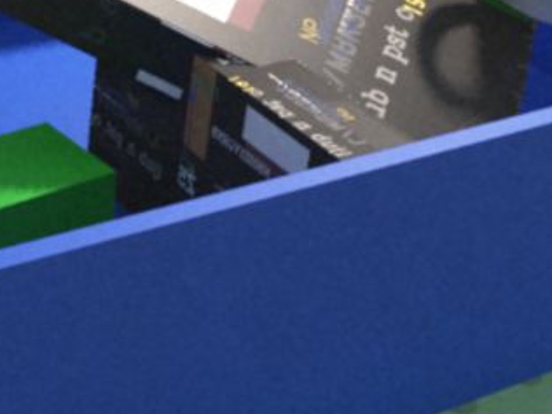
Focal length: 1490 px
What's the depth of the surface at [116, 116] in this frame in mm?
665 mm
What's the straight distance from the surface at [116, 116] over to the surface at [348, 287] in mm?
197 mm
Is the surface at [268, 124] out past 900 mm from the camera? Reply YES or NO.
NO
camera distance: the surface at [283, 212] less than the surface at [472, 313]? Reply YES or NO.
YES
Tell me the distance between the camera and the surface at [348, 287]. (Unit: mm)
507 mm
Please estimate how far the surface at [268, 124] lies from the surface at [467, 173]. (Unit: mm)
90 mm
